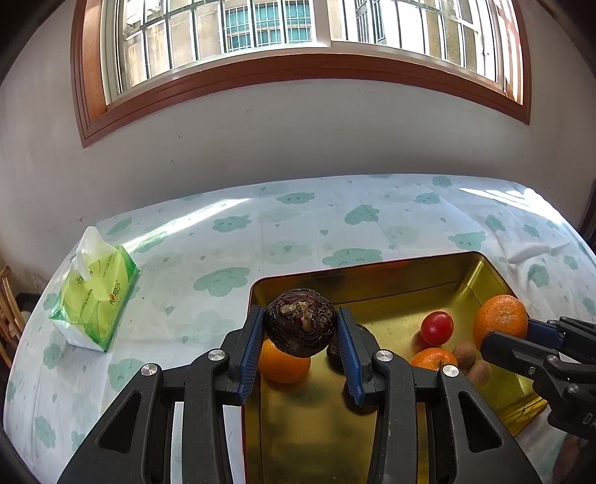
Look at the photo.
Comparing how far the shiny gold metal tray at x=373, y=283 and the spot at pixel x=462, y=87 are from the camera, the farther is the spot at pixel x=462, y=87.
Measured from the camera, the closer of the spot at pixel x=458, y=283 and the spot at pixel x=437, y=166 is the spot at pixel x=458, y=283.
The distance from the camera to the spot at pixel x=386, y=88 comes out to 42.9 centimetres.
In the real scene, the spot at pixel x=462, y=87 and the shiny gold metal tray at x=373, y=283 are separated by 65.2 centimetres, point to point.
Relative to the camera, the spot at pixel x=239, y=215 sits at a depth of 36.6 centimetres.
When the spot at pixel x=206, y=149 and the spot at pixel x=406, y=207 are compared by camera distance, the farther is the spot at pixel x=206, y=149.
